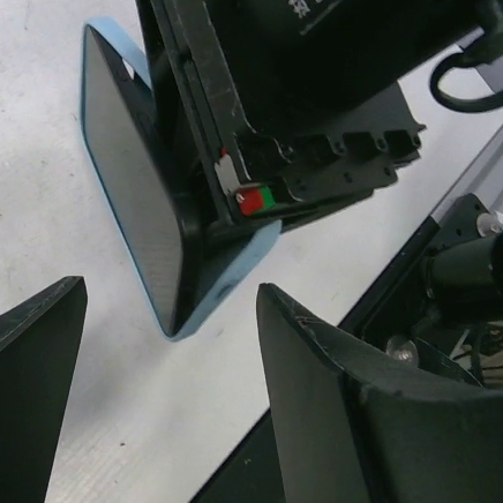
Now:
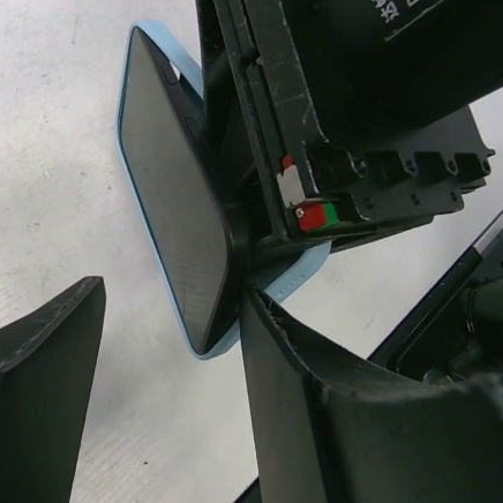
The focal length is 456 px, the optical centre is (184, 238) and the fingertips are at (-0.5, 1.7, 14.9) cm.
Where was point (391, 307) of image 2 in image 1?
[356, 278]
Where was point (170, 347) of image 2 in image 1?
[142, 331]
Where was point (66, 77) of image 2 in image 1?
[20, 64]
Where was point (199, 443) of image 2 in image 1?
[174, 421]
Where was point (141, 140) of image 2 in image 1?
[100, 130]
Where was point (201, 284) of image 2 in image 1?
[164, 269]
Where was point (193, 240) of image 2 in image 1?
[154, 227]
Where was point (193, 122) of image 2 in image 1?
[145, 117]
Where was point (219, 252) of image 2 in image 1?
[174, 239]
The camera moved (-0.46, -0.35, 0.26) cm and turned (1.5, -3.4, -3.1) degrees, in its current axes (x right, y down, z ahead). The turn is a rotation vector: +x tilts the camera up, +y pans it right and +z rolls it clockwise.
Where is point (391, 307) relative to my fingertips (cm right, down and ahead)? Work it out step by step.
In image 1: (356, 278)
Lens distortion: small
Corrected for the turn = (356, 278) rotated by (-1.5, 3.4, 3.1) degrees = (385, 301)
Shift in x = 385 - 391 = -6 px, too small to triangulate
Depth ≈ 32.7 cm
Right of the camera ≈ 15.0 cm
Down from the camera ≈ 5.0 cm
From the fingertips = (right, down, depth) - fingertips = (15.0, 5.0, 32.7) - (-0.5, 1.7, 14.9) = (15.5, 3.3, 17.8) cm
Is that point where the fingertips would close? no
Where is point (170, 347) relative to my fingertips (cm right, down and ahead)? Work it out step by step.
In image 1: (142, 331)
Lens distortion: small
Corrected for the turn = (142, 331) rotated by (-1.5, 3.4, 3.1) degrees = (164, 341)
Shift in x = 164 - 170 = -6 px, too small to triangulate
Depth ≈ 26.5 cm
Right of the camera = (x - centre x) * depth / focal length = (170 - 184) * 26.5 / 456 = -0.8 cm
Down from the camera = (y - centre y) * depth / focal length = (347 - 238) * 26.5 / 456 = 6.3 cm
From the fingertips = (right, down, depth) - fingertips = (-0.8, 6.3, 26.5) - (-0.5, 1.7, 14.9) = (-0.3, 4.6, 11.6) cm
Is that point where the fingertips would close? no
